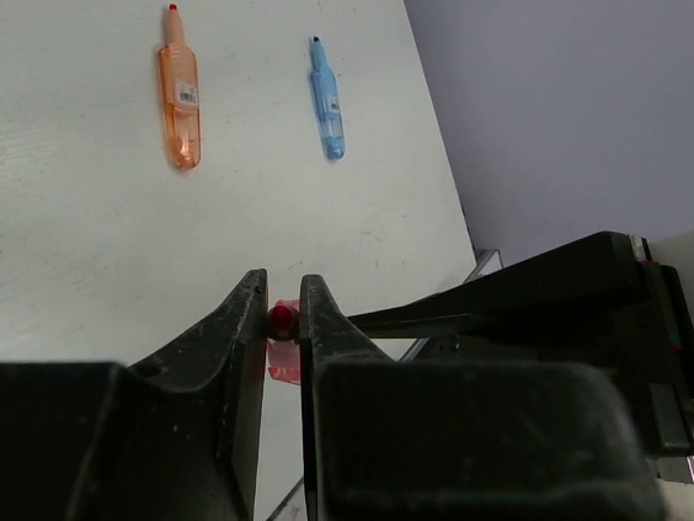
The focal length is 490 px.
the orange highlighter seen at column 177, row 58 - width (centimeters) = 2.6
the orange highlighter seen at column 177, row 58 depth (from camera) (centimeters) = 32.9
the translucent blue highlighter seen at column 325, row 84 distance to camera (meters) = 0.450
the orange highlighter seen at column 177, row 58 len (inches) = 4.6
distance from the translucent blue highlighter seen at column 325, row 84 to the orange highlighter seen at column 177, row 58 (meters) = 0.162
